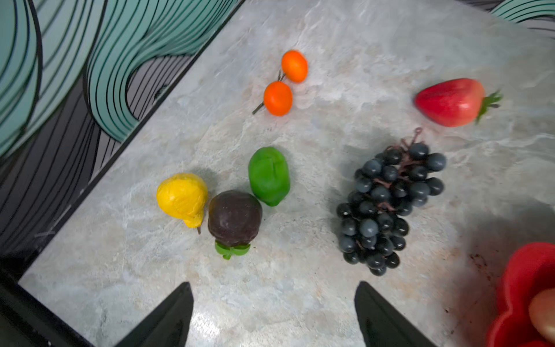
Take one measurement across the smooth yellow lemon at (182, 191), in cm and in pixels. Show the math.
True size ≈ 4.8 cm
Edges: (177, 217), (187, 173)
Size in pixels = √((187 − 177)² + (217 − 173)²) = 45 px
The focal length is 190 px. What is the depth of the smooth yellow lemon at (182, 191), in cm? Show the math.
Distance = focal length × true size / size in pixels = 190 × 4.8 / 45 = 20.3 cm
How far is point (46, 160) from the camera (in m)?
0.25
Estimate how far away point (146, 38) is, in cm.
29.0
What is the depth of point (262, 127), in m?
0.29
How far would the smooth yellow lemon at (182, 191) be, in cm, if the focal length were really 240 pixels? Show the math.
Distance = focal length × true size / size in pixels = 240 × 4.8 / 45 = 25.6 cm
